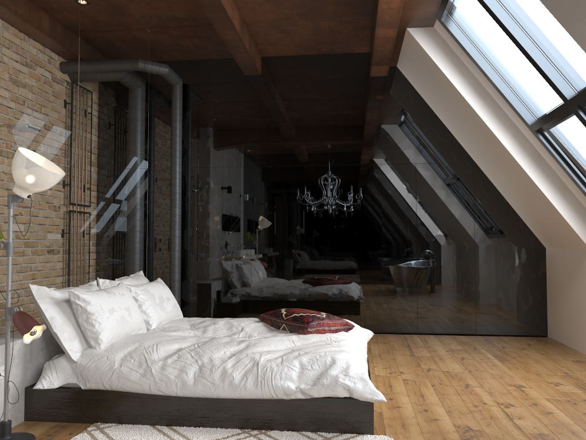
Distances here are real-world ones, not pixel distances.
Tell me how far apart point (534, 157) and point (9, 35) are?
4434 mm

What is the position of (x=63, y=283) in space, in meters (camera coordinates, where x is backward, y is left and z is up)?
(-3.85, 1.74, -0.48)

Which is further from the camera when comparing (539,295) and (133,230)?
(539,295)

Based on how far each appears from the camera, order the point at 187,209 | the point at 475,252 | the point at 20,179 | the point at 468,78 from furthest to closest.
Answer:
the point at 187,209
the point at 475,252
the point at 468,78
the point at 20,179

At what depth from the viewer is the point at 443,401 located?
342cm

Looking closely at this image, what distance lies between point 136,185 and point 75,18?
5.53 ft

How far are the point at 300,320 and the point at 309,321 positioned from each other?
91 millimetres

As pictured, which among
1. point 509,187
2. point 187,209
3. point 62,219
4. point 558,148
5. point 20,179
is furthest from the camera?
point 187,209

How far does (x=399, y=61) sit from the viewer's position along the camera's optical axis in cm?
590

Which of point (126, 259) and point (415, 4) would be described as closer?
point (415, 4)

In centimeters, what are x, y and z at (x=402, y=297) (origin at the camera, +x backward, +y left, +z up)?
(-597, -129, -91)

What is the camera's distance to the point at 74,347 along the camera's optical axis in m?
3.11

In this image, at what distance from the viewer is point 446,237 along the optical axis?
5939mm

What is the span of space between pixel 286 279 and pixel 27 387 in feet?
11.3

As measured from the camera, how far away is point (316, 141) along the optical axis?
6.17 meters

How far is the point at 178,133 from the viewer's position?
6.13 meters

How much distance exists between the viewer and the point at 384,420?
3065mm

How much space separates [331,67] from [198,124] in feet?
5.86

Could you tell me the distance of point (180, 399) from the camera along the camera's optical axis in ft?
9.68

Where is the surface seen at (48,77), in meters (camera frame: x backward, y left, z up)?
(-3.67, 1.77, 1.03)

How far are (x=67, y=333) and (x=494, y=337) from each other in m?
4.54

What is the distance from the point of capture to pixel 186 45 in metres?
5.92

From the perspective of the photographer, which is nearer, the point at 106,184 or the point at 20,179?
the point at 20,179
